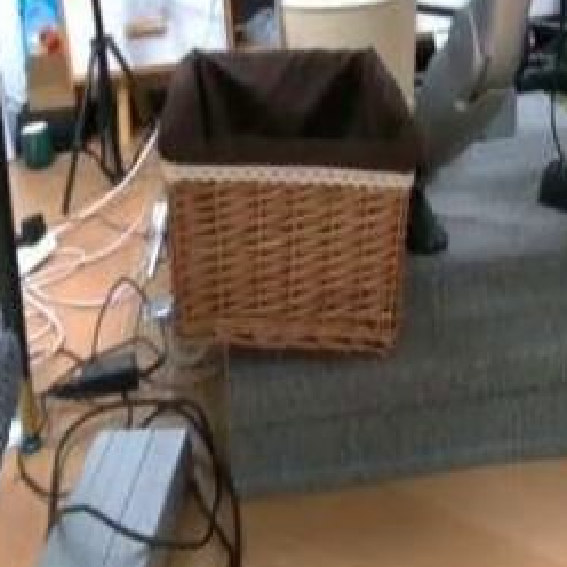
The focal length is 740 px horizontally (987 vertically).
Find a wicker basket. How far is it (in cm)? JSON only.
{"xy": [284, 252], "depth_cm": 92.5}
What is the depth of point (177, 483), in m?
0.954
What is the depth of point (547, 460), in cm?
96.6
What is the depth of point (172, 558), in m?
0.899
